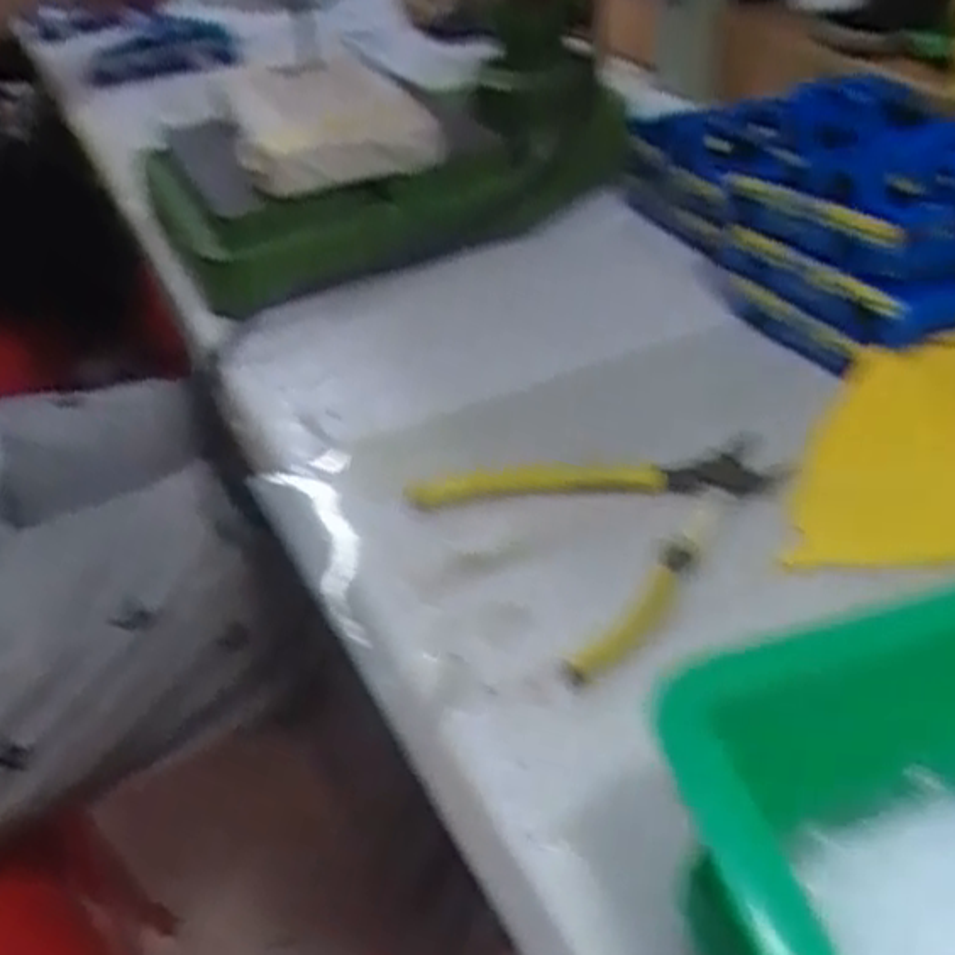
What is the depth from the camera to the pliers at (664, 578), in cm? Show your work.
Edge pixels: (561, 667), (782, 470)
Real size parallel to the image plane ≈ 11.9 cm
Apparent size = √((782 - 561)² + (667 - 470)²) = 296 px
Focal length ≈ 1220 px
Distance = focal length × real size / apparent size = 1220 × 11.9 / 296 = 49.0 cm
